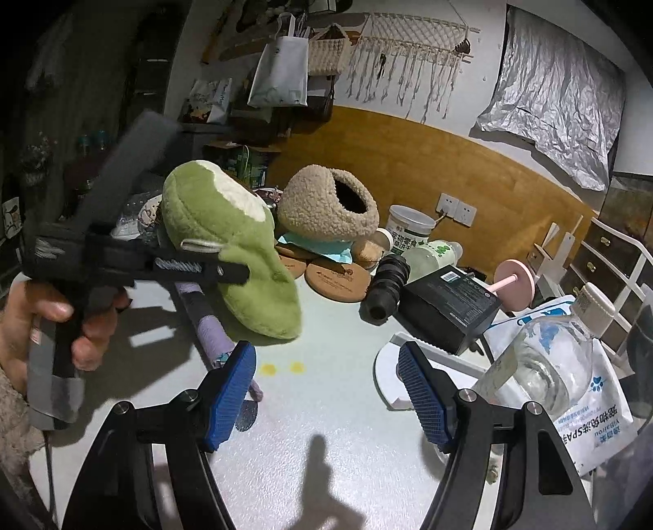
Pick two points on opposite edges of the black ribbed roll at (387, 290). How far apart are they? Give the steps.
Physical size ~ 4.1 cm
Edge pixels: (370, 283), (400, 296)
Size in pixels = sqrt((400 - 370)**2 + (296 - 283)**2) = 33 px
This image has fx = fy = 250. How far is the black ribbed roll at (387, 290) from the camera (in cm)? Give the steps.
Distance = focal length * physical size / size in pixels = 250 * 4.1 / 33 = 31.1 cm
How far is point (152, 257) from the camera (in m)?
0.105
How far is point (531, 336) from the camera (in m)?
0.117
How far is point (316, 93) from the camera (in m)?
1.029
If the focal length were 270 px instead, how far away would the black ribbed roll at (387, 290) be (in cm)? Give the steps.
Distance = focal length * physical size / size in pixels = 270 * 4.1 / 33 = 33.5 cm
